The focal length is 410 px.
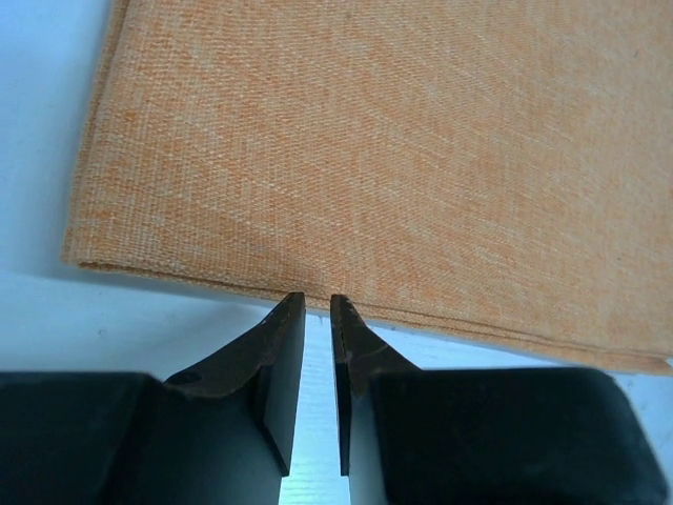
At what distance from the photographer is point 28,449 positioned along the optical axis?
30mm

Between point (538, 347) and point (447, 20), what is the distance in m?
0.203

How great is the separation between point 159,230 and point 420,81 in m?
0.163

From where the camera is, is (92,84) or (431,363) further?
(431,363)

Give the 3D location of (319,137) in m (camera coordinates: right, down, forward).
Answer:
(-0.009, -0.055, 0.186)

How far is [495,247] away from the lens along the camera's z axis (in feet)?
0.785

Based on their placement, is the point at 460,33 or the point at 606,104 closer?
the point at 460,33

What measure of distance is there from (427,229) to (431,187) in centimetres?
2.5

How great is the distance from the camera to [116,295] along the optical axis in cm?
15.1

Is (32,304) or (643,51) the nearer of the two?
(32,304)

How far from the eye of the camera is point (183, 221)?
0.454 ft

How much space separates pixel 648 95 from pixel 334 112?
1.066ft

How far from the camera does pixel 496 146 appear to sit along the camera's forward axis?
25.0 cm

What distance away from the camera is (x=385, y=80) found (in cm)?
21.2

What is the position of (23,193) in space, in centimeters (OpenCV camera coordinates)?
(-10.8, -2.2, 13.9)

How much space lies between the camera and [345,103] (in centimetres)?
19.7

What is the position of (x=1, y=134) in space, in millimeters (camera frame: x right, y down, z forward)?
(-114, -42, 137)

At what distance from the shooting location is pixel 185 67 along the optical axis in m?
0.147

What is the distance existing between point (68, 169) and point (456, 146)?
0.622 feet

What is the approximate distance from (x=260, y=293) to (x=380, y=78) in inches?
5.03

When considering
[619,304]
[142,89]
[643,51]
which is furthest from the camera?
[643,51]

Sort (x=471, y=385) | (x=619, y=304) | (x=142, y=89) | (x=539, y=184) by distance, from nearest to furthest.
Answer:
(x=471, y=385) → (x=142, y=89) → (x=539, y=184) → (x=619, y=304)

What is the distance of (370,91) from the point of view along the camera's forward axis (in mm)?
206
